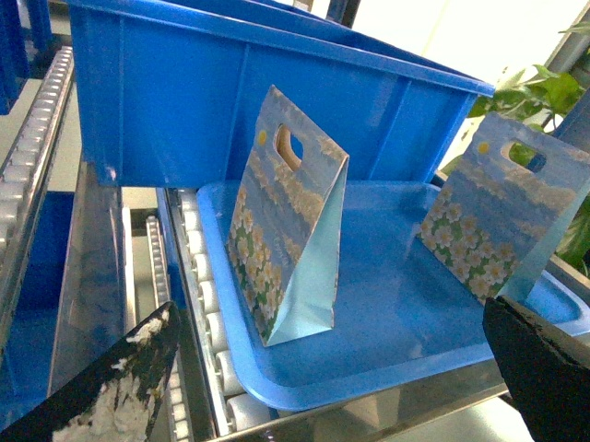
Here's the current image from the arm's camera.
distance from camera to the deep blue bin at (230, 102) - 357 mm
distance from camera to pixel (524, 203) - 325 mm
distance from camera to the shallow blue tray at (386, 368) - 242 mm
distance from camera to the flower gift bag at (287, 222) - 246 mm
